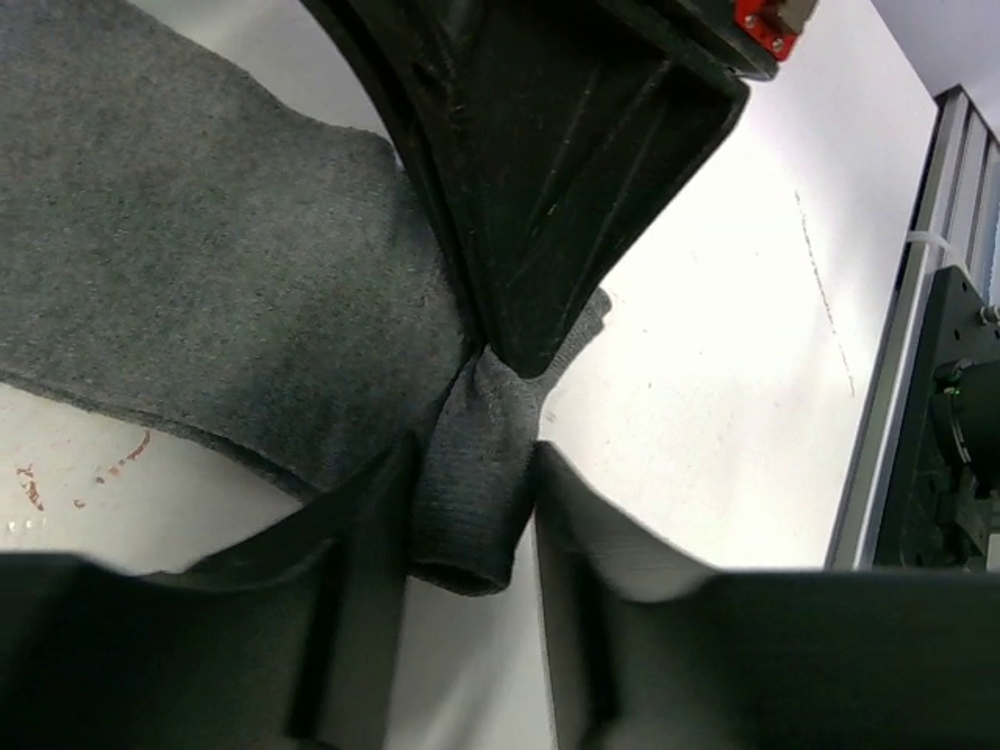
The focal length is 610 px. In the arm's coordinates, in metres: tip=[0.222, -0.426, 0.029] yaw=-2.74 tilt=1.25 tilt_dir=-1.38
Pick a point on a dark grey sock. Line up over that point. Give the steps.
Dark grey sock: at (188, 297)
Going straight down, the gripper lands at: (473, 451)
Offset right in the picture ≈ -0.066 m
Offset up in the picture ≈ 0.029 m
Picture right, in the arm's axes = (cos(yaw), sin(yaw)) = (cos(-2.74), sin(-2.74)) = (-0.920, -0.391)
Picture up, in the arm's axes = (-sin(yaw), cos(yaw)) = (0.391, -0.920)
Move = offset right × picture right + offset up × picture up = -0.066 × (-0.920, -0.391) + 0.029 × (0.391, -0.920) = (0.072, -0.001) m
New position = tip + move = (0.222, -0.426) + (0.072, -0.001) = (0.294, -0.427) m
Length of the move = √(0.072² + (-0.001)²) = 0.072 m
Already lined up (within 0.02 m)? 0.072 ≥ 0.02, so no
